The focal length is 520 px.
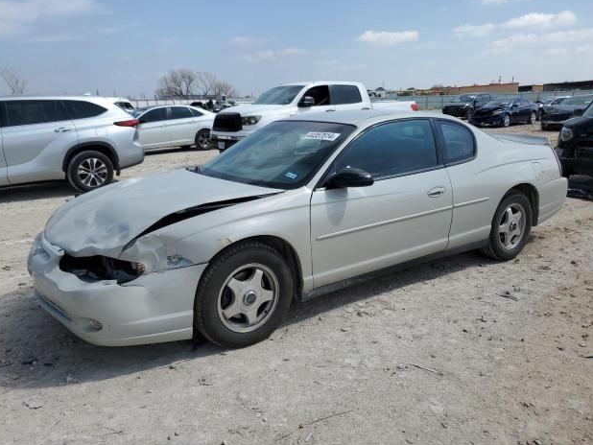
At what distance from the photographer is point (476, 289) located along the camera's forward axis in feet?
15.0

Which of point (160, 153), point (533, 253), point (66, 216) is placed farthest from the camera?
point (160, 153)

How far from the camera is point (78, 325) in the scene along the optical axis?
3.19 meters

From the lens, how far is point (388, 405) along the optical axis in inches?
114

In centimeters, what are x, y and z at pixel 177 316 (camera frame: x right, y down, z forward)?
(-73, 58, 325)

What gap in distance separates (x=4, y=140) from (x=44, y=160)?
636 millimetres

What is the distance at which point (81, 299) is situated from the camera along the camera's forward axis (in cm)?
309

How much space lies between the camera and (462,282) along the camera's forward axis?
187 inches

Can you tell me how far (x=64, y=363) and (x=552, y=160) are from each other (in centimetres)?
497

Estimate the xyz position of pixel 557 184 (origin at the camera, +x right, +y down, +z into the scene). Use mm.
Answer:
(2775, -402, 5564)

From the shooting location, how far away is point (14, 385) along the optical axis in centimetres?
316

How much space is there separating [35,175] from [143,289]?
644cm

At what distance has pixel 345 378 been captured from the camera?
3.17 metres

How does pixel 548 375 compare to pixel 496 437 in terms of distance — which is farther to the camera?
pixel 548 375

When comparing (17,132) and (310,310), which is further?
(17,132)

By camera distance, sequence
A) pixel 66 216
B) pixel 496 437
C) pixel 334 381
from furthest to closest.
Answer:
pixel 66 216 > pixel 334 381 > pixel 496 437

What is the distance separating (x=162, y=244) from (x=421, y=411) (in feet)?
5.85

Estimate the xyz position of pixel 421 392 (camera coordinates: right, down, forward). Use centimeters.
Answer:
(72, 98, 301)

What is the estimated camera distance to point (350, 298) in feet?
14.4

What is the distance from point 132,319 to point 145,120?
1302 centimetres

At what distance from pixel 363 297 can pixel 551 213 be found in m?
2.59

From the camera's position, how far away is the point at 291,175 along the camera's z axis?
3.91m

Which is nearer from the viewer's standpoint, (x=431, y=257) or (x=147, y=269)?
(x=147, y=269)
